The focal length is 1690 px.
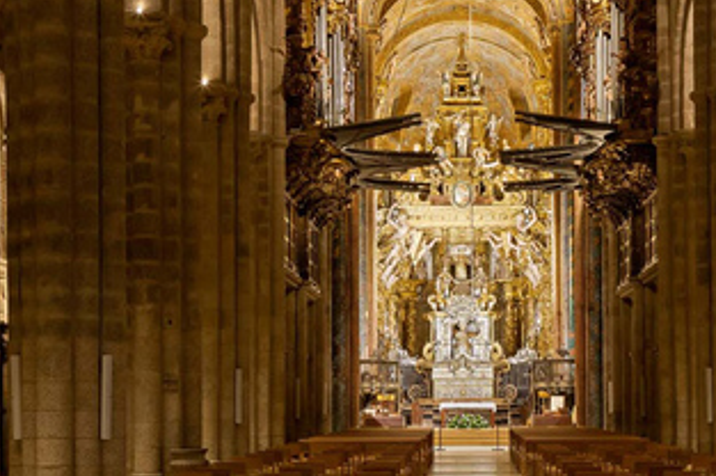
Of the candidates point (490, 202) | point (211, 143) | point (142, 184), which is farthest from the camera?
point (490, 202)

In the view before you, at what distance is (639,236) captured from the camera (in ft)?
138

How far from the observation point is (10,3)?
19.5 m

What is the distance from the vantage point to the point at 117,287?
60.9ft

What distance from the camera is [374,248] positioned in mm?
65327

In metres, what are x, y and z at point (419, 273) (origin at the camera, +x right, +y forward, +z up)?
(2.52, 68.85, -1.44)

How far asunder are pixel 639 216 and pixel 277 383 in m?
12.2

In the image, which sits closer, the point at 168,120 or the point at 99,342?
the point at 99,342

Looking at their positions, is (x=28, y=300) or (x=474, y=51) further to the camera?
(x=474, y=51)

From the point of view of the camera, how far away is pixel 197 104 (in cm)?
2487

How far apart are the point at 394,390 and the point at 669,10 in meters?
30.0

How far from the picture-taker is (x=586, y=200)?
158ft

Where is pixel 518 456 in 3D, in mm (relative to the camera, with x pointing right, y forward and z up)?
(3188, 33695, -4341)

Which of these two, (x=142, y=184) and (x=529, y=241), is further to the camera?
(x=529, y=241)

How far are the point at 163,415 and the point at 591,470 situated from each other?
24.0 ft

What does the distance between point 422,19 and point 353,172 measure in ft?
84.1

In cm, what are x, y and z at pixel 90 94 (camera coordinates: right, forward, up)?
(-286, 1839, 154)

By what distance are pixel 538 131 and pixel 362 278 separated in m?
11.2

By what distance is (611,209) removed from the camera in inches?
1736

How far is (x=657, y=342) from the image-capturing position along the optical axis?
3699 cm

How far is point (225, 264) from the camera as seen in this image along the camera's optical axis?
29522 millimetres

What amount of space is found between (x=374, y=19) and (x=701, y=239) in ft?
109

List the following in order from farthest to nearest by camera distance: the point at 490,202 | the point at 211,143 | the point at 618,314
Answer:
the point at 490,202 > the point at 618,314 > the point at 211,143
